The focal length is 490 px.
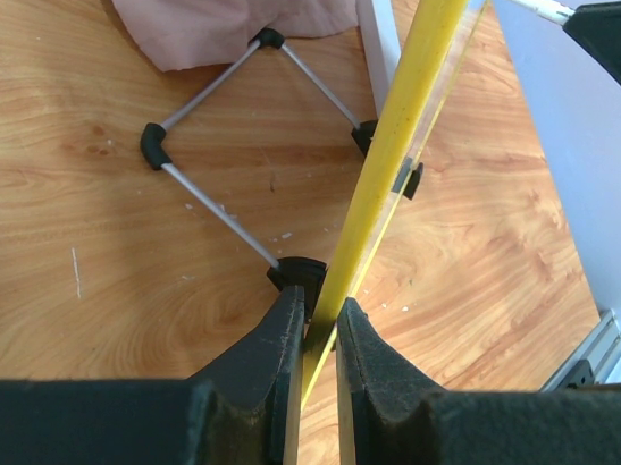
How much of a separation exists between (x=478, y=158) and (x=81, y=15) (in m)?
0.438

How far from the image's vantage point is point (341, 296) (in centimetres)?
11.7

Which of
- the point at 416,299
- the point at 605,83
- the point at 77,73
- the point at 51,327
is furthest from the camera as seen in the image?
the point at 605,83

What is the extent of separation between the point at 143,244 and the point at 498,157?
0.496 meters

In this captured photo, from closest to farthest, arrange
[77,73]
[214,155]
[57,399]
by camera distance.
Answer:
[57,399]
[77,73]
[214,155]

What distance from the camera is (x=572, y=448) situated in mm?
31

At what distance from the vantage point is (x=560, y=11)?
10.78 inches

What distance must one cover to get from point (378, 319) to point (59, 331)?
0.706ft

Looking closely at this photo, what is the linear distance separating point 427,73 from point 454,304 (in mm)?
381

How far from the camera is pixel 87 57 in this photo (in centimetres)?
25.2

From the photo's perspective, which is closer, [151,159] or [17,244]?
[17,244]

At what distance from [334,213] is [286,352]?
0.853 ft

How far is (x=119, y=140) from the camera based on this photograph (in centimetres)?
25.2

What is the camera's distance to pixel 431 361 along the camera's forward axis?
387 mm

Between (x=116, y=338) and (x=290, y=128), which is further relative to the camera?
(x=290, y=128)

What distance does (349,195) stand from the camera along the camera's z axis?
37.0 centimetres

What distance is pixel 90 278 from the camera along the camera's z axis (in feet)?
0.728

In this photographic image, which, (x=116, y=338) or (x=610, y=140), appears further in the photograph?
(x=610, y=140)

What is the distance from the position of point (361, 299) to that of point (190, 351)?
14.1 cm

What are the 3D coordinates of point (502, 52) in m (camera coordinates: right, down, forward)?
(0.290, -0.272, 0.734)

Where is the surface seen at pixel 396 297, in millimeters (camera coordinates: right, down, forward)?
(67, 51, 378)

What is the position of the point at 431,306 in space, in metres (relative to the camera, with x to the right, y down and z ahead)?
(0.102, 0.063, 0.409)

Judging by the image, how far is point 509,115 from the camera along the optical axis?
681 millimetres
